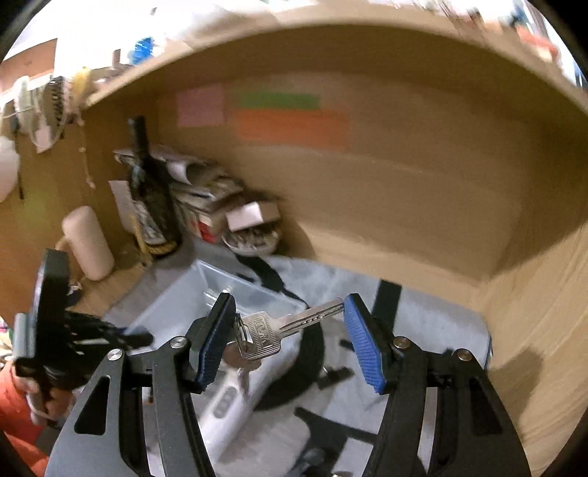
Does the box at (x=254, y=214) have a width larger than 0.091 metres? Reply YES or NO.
NO

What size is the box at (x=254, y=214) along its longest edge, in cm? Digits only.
9.5

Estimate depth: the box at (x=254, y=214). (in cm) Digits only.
37.5

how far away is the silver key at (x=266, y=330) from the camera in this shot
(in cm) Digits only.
11.2

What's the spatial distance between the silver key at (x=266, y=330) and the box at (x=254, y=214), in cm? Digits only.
28.3

